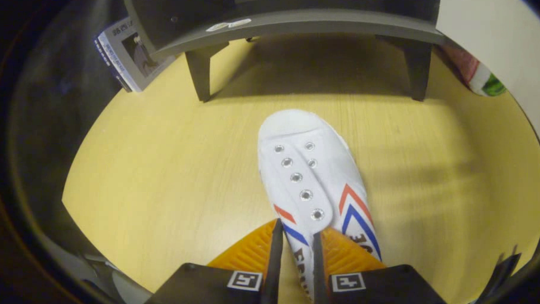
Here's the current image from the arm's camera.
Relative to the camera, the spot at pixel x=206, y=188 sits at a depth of 227 millimetres.
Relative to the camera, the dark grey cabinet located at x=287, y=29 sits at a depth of 161 millimetres.
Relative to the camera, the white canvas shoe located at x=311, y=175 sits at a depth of 152 millimetres.
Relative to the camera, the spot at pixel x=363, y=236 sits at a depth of 122 millimetres.
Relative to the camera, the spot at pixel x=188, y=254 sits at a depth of 188 millimetres.
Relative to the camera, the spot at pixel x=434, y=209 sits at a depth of 144 millimetres.
